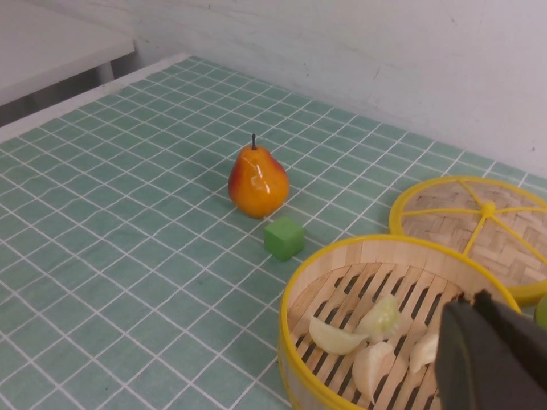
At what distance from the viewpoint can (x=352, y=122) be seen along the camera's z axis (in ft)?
2.959

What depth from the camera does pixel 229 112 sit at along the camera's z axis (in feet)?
3.111

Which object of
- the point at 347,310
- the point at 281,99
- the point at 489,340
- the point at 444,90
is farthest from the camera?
the point at 281,99

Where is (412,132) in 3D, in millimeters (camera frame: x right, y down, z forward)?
(230, -119, 861)

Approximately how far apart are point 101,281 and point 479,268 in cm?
42.3

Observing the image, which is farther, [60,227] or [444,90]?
[444,90]

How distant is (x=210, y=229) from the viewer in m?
0.682

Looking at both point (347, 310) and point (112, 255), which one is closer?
point (347, 310)

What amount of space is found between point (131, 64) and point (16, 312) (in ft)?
2.868

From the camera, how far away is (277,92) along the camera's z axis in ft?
3.305

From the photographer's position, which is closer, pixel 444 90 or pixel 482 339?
pixel 482 339

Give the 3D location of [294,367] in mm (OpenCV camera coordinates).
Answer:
(18, 138, 438)

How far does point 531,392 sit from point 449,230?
0.572 m

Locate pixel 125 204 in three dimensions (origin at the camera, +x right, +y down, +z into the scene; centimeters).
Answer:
(-21.1, -0.1, 73.5)

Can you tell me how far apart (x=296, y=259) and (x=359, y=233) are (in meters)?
0.094

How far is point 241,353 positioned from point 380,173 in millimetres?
368

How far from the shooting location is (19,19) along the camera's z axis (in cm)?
137.3

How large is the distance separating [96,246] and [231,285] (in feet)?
0.633

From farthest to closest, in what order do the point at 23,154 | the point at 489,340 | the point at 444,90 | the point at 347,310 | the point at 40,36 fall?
the point at 40,36 > the point at 23,154 > the point at 444,90 > the point at 347,310 > the point at 489,340

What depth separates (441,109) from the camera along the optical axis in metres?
0.814

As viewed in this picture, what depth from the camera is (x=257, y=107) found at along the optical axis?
3.152 feet

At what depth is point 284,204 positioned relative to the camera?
718 mm

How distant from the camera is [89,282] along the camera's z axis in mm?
615
